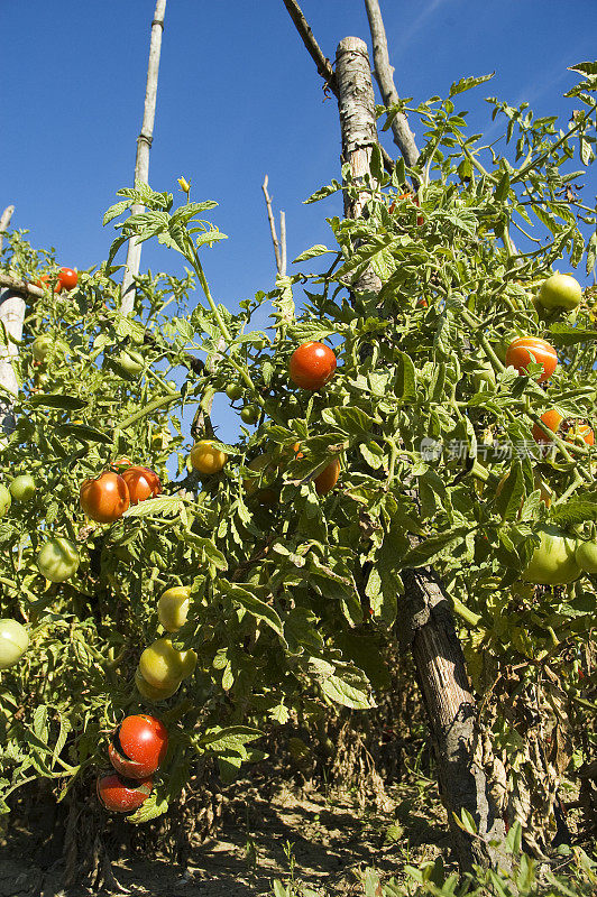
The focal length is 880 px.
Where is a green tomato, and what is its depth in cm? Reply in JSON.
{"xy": [552, 558], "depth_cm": 89.8}
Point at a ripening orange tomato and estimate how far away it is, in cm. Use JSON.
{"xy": [104, 497], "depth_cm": 111.9}
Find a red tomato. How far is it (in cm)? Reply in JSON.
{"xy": [138, 746], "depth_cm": 105.2}
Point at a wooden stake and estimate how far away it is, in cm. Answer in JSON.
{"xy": [425, 586], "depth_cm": 117.3}
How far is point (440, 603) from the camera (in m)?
1.168
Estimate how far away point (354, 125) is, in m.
1.482
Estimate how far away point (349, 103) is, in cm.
152.5
